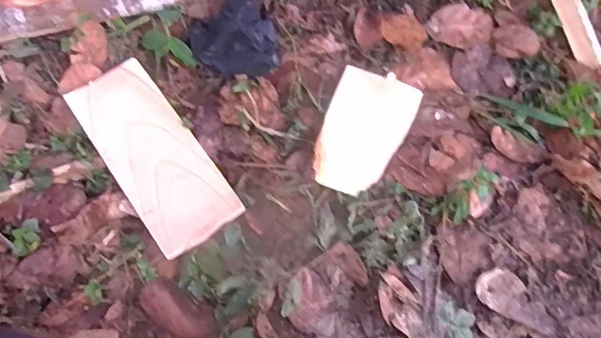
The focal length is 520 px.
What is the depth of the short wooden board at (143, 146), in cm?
75.4
